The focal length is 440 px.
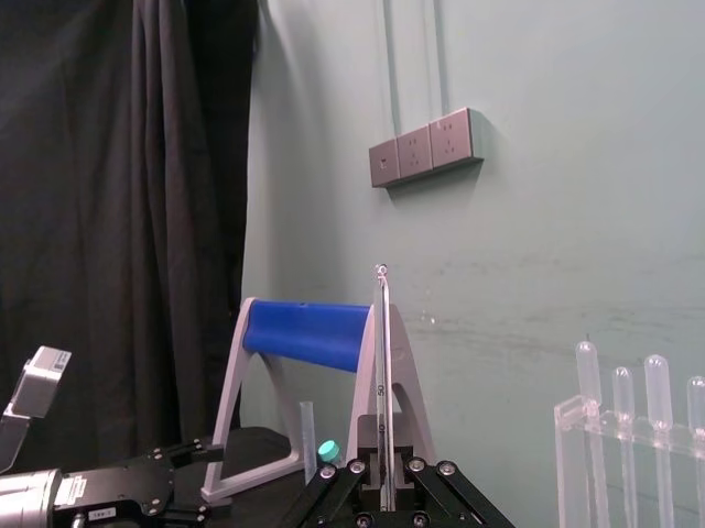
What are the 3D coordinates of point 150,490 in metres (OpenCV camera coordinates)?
(-0.193, 0.205, 0.402)

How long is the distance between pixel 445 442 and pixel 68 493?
0.658m

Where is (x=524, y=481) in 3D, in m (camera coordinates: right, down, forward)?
(0.283, 0.356, 0.726)

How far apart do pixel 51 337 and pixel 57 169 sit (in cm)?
42.3

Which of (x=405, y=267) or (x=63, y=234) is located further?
(x=63, y=234)

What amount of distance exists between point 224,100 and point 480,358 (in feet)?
3.354

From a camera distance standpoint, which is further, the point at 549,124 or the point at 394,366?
the point at 549,124

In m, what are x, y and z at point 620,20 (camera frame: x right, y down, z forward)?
(0.359, -0.342, 0.584)

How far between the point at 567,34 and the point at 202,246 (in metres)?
0.813

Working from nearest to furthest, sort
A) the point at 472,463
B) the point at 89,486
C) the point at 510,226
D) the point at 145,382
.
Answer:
the point at 89,486
the point at 510,226
the point at 472,463
the point at 145,382

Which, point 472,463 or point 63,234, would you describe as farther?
point 63,234

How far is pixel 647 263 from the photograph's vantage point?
0.575 m

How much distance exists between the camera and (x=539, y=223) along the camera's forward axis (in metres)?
0.690

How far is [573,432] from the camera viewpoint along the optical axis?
344 millimetres

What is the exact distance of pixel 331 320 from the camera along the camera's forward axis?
1.590 ft

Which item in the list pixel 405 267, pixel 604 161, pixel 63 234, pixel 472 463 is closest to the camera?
pixel 604 161

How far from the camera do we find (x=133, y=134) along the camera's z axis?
42.59 inches

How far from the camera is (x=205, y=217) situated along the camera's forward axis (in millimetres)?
1006

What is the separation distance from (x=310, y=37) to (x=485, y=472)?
111.5 centimetres

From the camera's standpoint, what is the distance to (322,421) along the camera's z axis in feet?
3.865

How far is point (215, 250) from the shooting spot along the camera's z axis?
102.1 cm

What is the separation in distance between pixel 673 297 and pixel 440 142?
439 mm

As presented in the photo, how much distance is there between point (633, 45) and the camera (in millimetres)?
574
